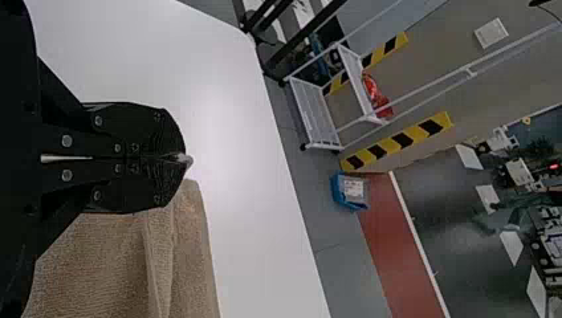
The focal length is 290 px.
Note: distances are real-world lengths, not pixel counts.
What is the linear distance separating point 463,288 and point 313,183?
2.403 m

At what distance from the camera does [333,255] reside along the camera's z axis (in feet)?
5.681

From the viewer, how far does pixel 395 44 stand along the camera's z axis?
75.98 inches

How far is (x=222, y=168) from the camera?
35.9 cm

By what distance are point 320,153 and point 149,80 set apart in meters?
1.785

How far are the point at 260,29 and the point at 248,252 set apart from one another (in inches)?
78.03

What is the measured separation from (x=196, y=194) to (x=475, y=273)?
4204 millimetres

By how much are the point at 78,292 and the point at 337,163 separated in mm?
2044

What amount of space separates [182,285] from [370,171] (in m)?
2.312

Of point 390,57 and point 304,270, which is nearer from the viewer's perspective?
point 304,270

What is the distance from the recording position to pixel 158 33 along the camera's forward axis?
0.376 metres

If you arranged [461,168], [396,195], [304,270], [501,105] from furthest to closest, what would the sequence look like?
[461,168], [396,195], [501,105], [304,270]

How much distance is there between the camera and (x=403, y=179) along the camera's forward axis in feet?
10.116

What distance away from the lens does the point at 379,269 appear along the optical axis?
205.9 cm

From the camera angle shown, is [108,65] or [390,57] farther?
[390,57]

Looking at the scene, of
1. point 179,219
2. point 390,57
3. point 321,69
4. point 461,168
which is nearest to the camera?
point 179,219

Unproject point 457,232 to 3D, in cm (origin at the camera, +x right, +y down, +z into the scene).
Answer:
(226.0, 95.7, 364.0)

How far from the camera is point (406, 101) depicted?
1833 millimetres

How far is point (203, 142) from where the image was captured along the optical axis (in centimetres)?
35.7

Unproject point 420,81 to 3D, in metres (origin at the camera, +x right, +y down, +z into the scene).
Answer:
(0.885, -0.484, 1.809)

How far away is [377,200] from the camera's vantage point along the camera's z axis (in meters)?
2.481

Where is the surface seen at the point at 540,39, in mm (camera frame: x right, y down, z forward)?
(1269, -583, 1396)

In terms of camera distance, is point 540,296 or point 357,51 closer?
point 357,51
